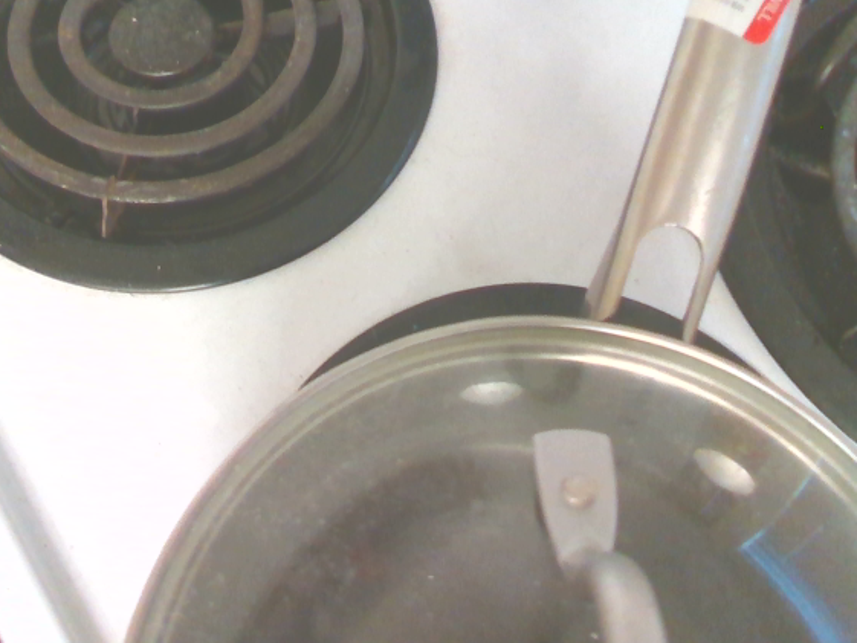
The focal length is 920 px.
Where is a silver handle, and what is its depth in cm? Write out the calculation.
Pixel: (723, 77)
Edge pixels: (648, 139), (748, 173)
Size in pixels = sqrt((748 - 648)^2 + (173 - 139)^2) = 106 px
True size ≈ 2.4 cm
Depth = focal length * true size / size in pixels = 920 * 2.4 / 106 = 20.8 cm
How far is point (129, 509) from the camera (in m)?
0.27
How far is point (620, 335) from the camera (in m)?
0.22
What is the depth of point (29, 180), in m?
0.31
